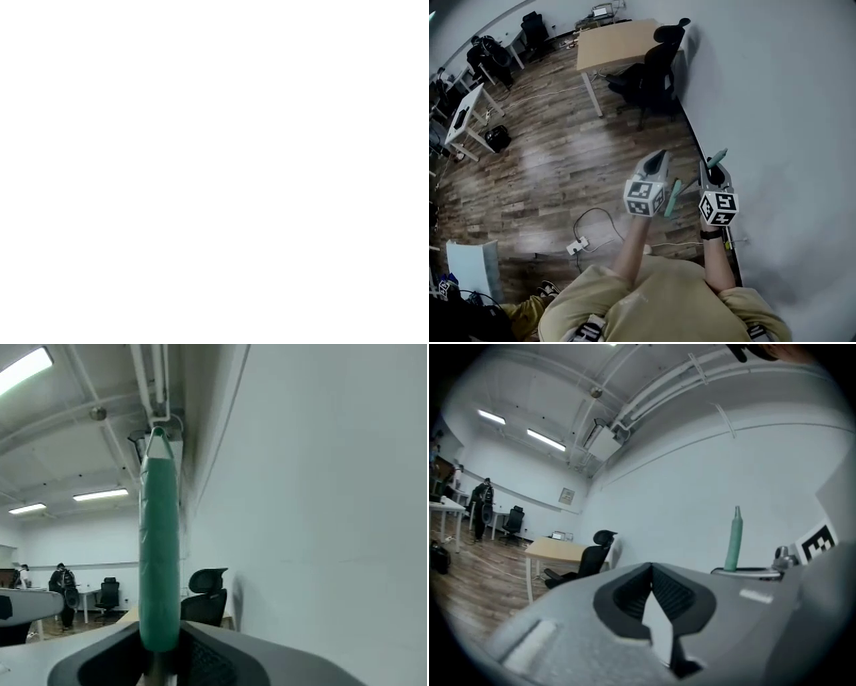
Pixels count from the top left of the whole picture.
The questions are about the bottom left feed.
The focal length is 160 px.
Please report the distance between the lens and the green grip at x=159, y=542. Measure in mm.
About 83 mm.
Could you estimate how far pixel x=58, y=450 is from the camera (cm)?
About 197.9 cm.
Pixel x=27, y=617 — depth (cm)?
About 5.4 cm.
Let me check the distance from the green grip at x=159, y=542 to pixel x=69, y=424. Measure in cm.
About 302.5 cm.
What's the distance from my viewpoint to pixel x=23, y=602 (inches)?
About 2.2 in.
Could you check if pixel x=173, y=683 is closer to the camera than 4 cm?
No.
